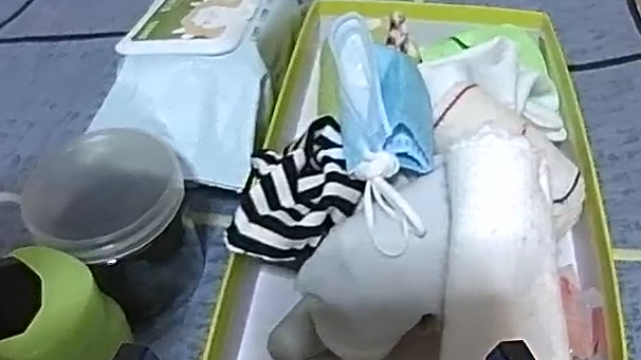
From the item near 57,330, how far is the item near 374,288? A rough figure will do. 113 millimetres
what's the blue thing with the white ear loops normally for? It's worn over the nose and mouth to filter what you breathe in and out.
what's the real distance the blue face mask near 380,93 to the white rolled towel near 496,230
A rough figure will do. 75 millimetres
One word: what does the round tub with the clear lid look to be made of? Plastic
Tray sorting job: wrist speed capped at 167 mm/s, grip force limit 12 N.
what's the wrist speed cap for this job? The wrist speed is capped at 167 mm/s.
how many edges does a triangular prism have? A triangular prism has nine edges.
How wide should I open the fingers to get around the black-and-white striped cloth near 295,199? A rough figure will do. 61 millimetres
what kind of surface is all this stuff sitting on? dark blue-grey fabric with lines
